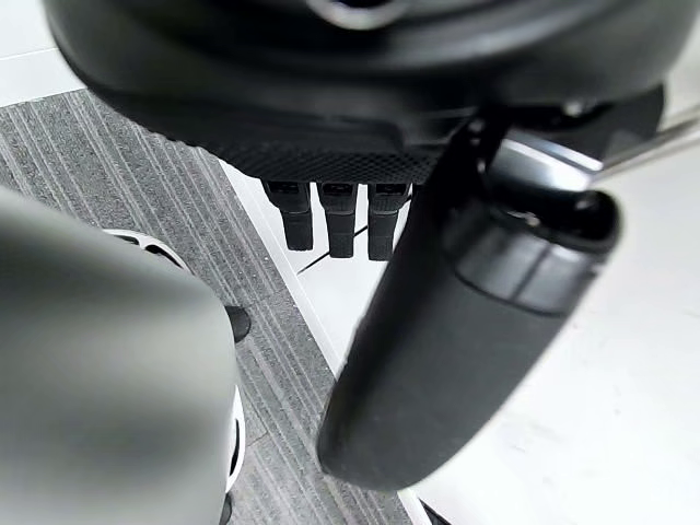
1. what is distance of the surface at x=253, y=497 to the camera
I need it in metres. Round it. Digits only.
0.54
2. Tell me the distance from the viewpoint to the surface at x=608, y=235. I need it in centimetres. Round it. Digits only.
4
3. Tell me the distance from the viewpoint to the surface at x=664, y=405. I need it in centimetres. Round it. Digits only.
14
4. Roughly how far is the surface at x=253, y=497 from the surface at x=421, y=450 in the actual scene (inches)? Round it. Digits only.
24
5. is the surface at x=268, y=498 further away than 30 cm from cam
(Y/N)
Y
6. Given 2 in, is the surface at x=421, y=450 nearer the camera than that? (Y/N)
N
